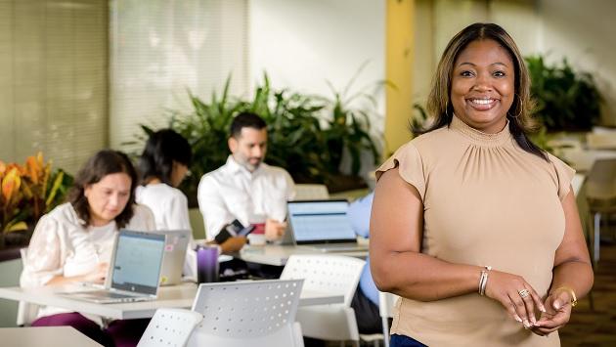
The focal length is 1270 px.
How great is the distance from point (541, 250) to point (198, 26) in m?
7.70

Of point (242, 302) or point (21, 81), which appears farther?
point (21, 81)

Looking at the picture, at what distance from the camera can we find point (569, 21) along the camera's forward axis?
17.7 meters

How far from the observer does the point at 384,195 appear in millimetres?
2719

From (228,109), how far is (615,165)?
4279mm

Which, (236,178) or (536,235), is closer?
(536,235)

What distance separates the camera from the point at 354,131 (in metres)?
10.7

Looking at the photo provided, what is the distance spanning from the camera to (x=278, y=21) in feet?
35.6

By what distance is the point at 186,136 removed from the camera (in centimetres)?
956

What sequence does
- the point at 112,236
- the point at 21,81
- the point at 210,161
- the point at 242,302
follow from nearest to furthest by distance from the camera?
1. the point at 242,302
2. the point at 112,236
3. the point at 21,81
4. the point at 210,161

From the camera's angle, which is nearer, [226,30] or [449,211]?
[449,211]

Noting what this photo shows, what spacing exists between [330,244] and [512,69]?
4.50 meters

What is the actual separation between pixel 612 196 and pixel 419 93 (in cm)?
237

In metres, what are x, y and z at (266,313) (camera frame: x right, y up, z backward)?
(-0.15, -0.51, -4.64)

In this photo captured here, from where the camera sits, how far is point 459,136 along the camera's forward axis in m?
2.78

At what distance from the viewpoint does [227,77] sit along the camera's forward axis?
418 inches

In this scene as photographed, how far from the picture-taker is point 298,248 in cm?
712

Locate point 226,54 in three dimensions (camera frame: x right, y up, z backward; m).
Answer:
(-0.68, 1.00, -10.63)

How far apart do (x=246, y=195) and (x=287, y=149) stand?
2.01 m

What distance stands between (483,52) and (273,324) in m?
2.16

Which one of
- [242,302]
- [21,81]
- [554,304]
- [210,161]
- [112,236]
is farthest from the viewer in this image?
[210,161]

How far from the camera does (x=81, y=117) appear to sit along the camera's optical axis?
8695mm

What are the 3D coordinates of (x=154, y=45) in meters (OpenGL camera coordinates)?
(-1.15, 0.97, -9.57)
